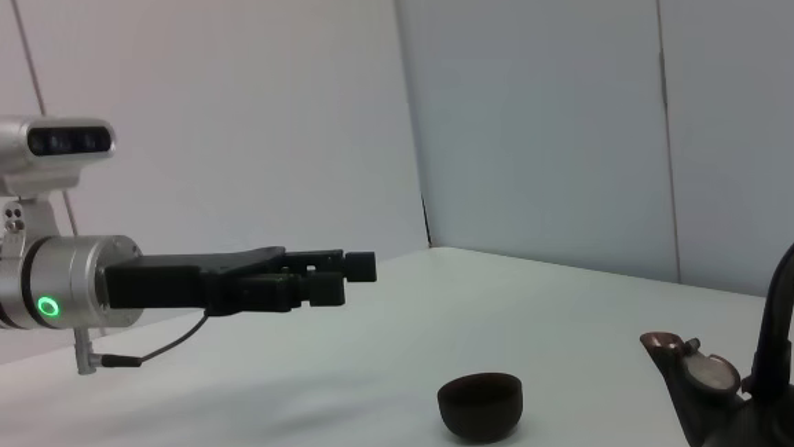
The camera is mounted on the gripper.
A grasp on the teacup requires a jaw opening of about 0.049 m.
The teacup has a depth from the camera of 0.483 m.
